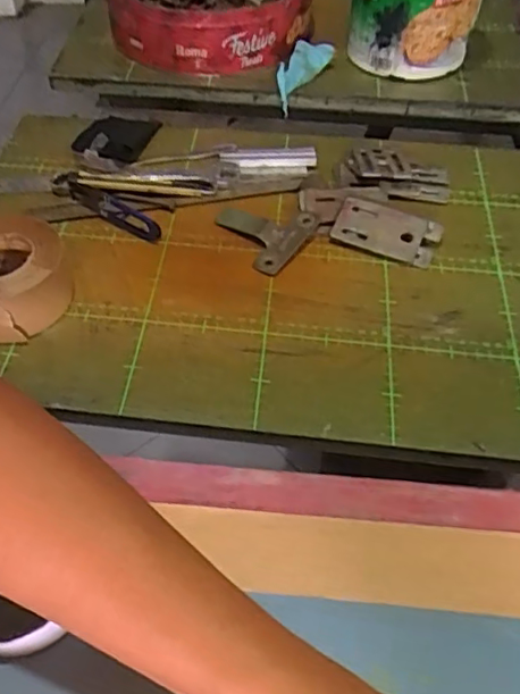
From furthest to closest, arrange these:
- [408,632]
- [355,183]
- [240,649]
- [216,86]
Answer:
[216,86], [355,183], [408,632], [240,649]

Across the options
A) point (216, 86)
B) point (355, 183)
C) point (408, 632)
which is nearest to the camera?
point (408, 632)

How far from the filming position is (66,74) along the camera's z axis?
795 mm

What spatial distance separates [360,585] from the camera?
0.358 meters

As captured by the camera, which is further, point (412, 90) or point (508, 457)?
point (412, 90)

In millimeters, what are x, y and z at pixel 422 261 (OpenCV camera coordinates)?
(146, -76, 605)

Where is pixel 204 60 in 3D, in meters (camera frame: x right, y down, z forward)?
(-0.067, -0.338, 0.783)

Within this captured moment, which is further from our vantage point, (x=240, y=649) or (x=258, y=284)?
(x=258, y=284)

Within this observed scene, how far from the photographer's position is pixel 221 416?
481mm

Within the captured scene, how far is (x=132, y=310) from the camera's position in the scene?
0.543m

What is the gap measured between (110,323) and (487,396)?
30.8 centimetres

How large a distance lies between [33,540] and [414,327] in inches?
15.27

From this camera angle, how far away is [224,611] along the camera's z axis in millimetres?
249

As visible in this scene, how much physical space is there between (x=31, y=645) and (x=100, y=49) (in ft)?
2.431

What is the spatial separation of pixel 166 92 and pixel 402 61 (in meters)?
0.279

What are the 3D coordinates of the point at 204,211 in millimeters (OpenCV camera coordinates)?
(-55, -131, 636)

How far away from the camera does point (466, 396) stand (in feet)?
1.676

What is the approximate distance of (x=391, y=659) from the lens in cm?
33.3

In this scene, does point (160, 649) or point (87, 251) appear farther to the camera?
point (87, 251)

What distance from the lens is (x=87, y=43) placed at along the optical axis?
837 millimetres

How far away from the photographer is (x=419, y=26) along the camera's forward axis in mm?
754

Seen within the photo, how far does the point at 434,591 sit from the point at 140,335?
0.302 metres

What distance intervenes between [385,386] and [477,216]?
243mm
